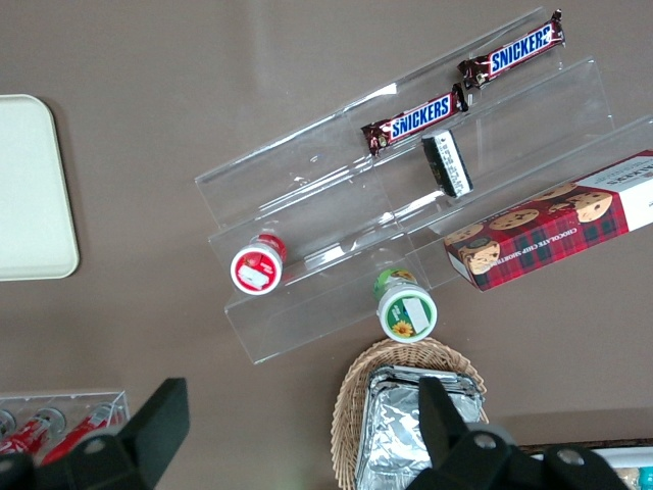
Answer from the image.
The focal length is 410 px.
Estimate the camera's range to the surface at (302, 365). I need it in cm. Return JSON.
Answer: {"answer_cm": 62.2}
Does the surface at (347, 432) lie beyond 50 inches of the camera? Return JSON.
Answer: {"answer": false}
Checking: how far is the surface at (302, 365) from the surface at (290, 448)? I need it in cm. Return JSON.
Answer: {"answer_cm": 14.6}
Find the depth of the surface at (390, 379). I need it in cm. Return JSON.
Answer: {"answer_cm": 55.9}
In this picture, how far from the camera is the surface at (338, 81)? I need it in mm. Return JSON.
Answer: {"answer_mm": 530}
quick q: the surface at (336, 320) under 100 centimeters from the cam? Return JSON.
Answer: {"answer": true}
